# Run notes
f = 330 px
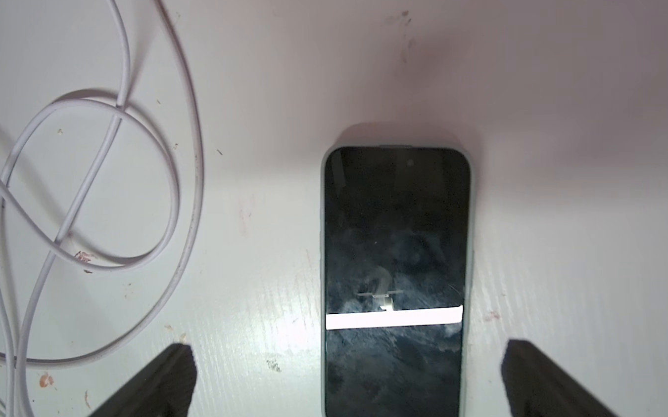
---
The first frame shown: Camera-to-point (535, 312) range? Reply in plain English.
I'd say 167 millimetres.
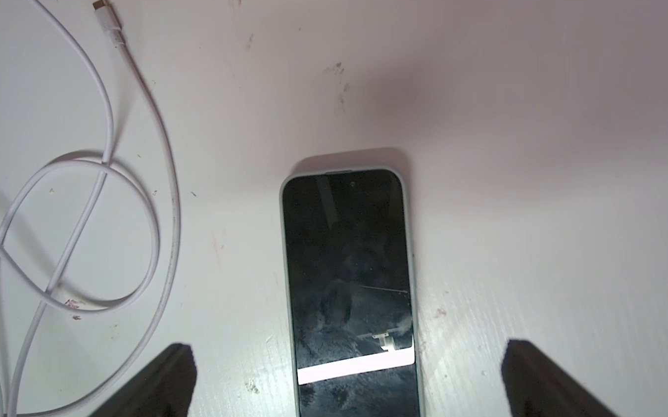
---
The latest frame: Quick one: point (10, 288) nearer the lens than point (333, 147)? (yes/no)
No
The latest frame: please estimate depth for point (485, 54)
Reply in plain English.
Depth: 176 millimetres.
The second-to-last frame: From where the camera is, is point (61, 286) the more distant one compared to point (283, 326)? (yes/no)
Yes
